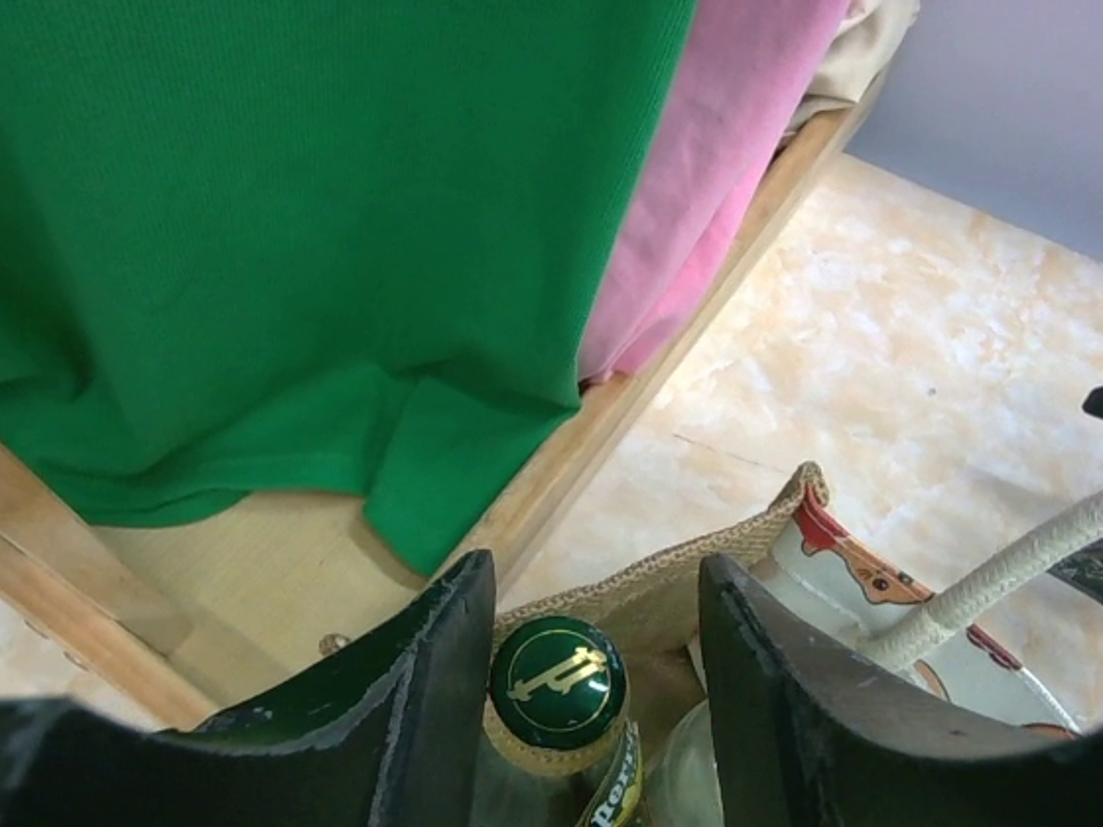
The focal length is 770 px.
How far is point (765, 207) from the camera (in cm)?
41.4
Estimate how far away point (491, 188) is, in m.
0.238
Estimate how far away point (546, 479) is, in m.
0.314
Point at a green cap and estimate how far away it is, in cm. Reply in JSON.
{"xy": [558, 674], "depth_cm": 13.8}
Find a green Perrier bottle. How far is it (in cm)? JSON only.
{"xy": [558, 753], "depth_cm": 13.7}
